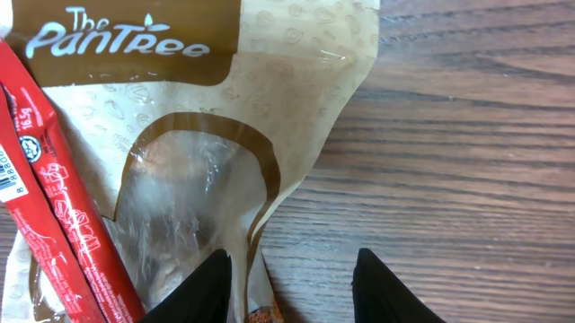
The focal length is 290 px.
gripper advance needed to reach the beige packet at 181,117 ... 12 mm.
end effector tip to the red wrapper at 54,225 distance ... 76 mm.
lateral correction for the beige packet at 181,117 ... Left.
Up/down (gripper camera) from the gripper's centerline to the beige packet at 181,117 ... Up.
